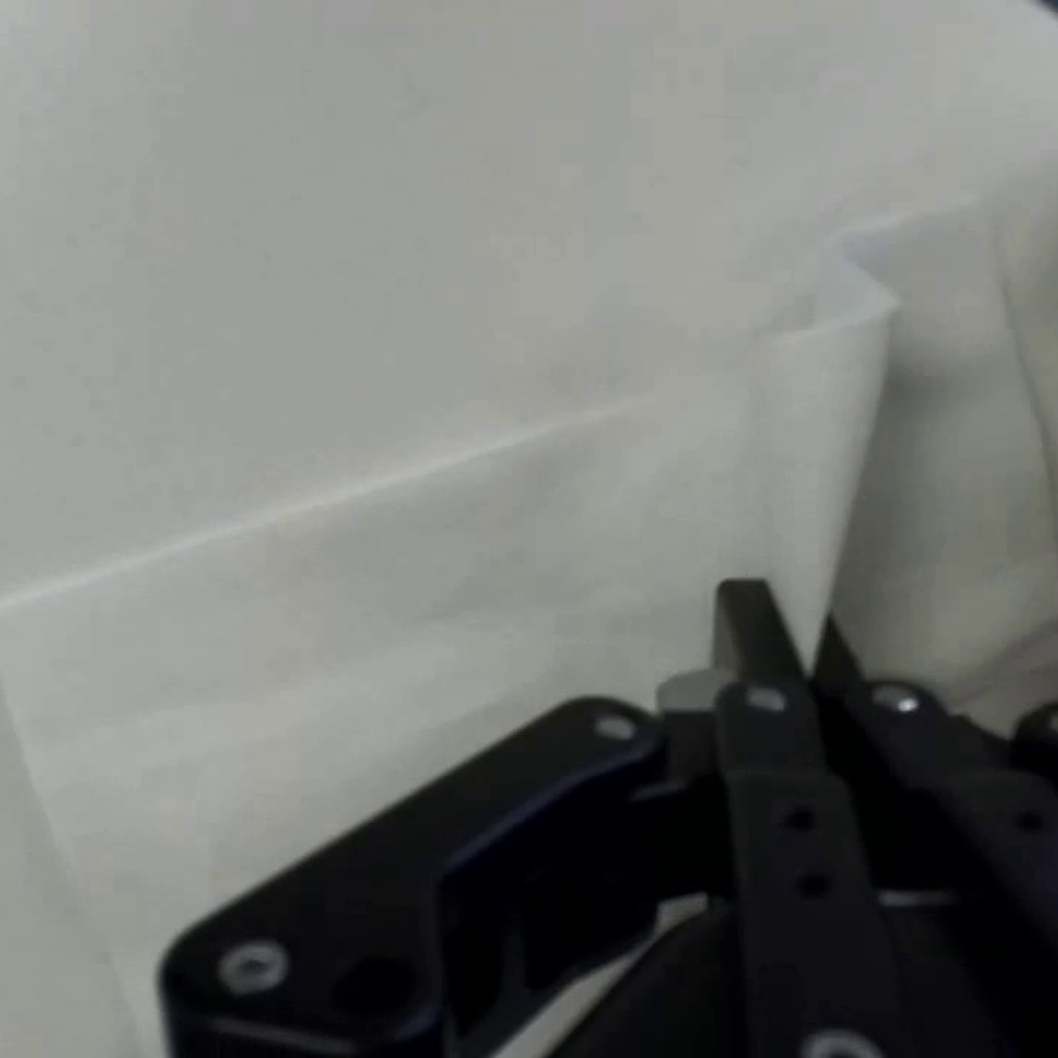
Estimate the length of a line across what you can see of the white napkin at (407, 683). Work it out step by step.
Actual size ≈ 17.3 cm
Opposite edges: (54, 835), (1033, 414)
Size in the image = √((1033 − 54)² + (835 − 414)²) = 1066 px
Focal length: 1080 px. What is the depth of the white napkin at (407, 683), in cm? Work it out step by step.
Depth = focal length × actual size ÷ size in the image = 1080 × 17.3 ÷ 1066 = 17.5 cm
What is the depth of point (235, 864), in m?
0.17
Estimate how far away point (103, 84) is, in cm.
16.1
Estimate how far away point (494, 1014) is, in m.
0.10
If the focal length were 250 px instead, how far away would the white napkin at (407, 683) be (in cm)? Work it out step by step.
Depth = focal length × actual size ÷ size in the image = 250 × 17.3 ÷ 1066 = 4.1 cm
